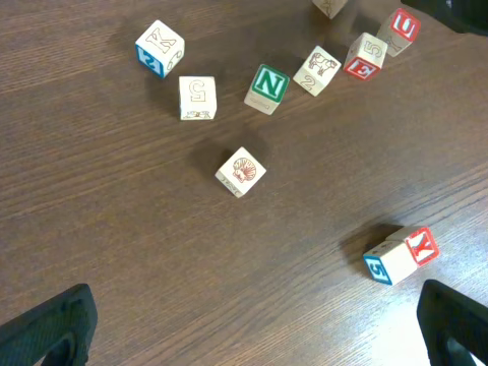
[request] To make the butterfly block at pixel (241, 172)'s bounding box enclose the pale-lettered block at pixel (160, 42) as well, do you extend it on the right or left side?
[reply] Left
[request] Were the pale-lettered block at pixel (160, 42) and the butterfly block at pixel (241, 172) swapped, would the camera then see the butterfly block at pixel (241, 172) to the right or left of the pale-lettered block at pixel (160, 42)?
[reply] Left
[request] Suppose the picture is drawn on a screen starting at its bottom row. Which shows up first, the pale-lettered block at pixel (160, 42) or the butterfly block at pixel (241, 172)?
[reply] The butterfly block
